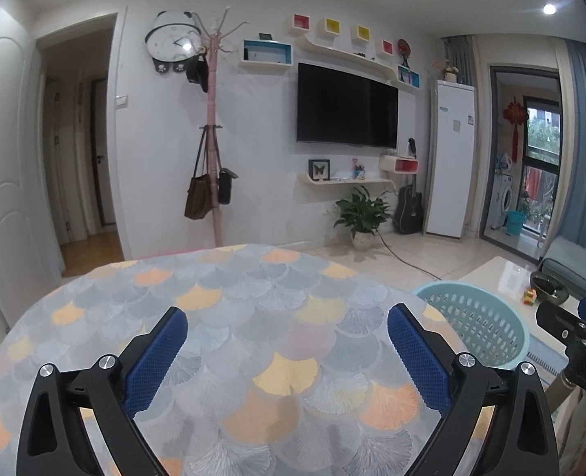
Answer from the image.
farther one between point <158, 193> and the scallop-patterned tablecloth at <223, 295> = point <158, 193>
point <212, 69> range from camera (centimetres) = 117
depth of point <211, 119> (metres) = 1.28
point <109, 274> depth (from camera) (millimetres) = 311
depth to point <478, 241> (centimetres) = 238
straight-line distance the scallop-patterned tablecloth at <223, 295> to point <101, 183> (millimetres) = 3269
